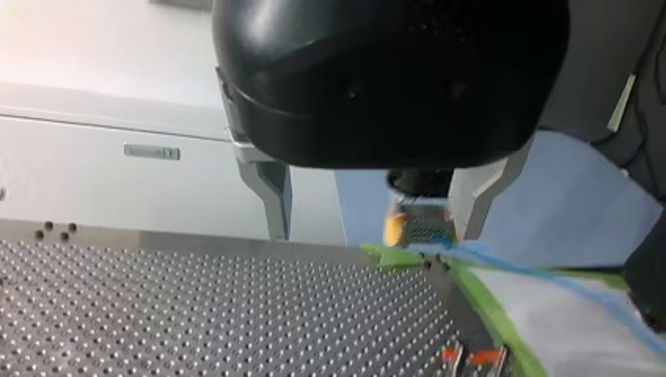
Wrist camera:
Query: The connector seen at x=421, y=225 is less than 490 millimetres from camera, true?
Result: yep
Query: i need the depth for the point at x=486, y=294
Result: 665 millimetres
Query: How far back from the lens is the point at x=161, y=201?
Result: 1119 millimetres
